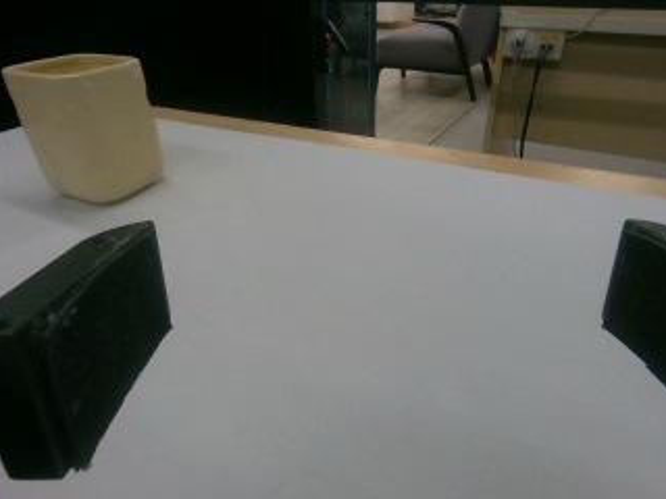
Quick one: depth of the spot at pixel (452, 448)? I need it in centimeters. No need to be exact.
19 centimeters.
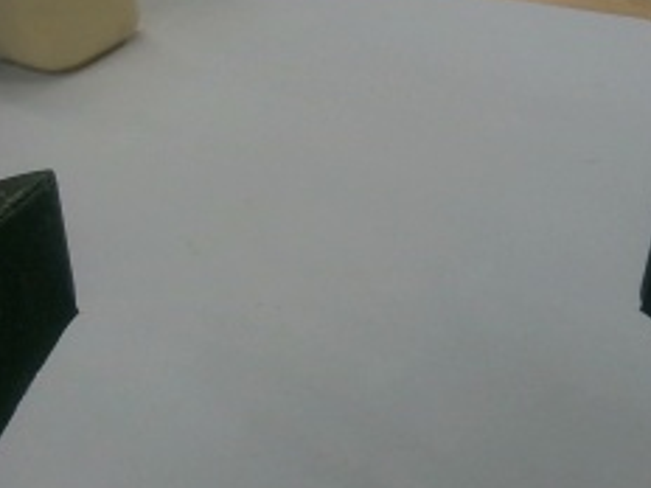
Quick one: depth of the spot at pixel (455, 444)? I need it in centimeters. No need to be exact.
17 centimeters.
